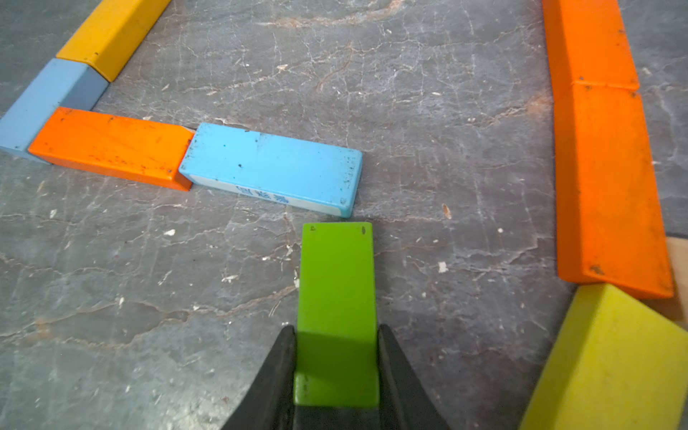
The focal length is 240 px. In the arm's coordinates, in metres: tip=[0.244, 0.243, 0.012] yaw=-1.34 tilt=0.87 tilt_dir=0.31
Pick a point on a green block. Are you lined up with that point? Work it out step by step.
Green block: pixel (337, 283)
Going straight down, the gripper lands at: (339, 345)
Gap right in the image ≈ 0.000 m
Gap up in the image ≈ 0.021 m
Image right, in the arm's axes = (cos(yaw), sin(yaw)) = (cos(-1.34), sin(-1.34)) = (0.229, -0.973)
Image up, in the arm's axes = (-sin(yaw), cos(yaw)) = (0.973, 0.229)
Move = gap right × image right + gap up × image up = 0.000 × (0.229, -0.973) + 0.021 × (0.973, 0.229) = (0.020, 0.005) m
New position = tip + move = (0.244, 0.243) + (0.020, 0.005) = (0.264, 0.248) m
Distance to move = √(0.020² + 0.005²) = 0.021 m
Lined up (within 0.02 m)? 0.021 ≥ 0.02, so no
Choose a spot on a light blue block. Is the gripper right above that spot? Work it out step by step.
Light blue block: pixel (271, 167)
Going straight down, the gripper lands at: (339, 345)
Gap right in the image ≈ -0.032 m
Gap up in the image ≈ 0.071 m
Image right, in the arm's axes = (cos(yaw), sin(yaw)) = (cos(-1.34), sin(-1.34)) = (0.229, -0.973)
Image up, in the arm's axes = (-sin(yaw), cos(yaw)) = (0.973, 0.229)
Move = gap right × image right + gap up × image up = -0.032 × (0.229, -0.973) + 0.071 × (0.973, 0.229) = (0.062, 0.047) m
New position = tip + move = (0.244, 0.243) + (0.062, 0.047) = (0.306, 0.290) m
Distance to move = √(0.062² + 0.047²) = 0.078 m
Lined up (within 0.02 m)? 0.078 ≥ 0.02, so no
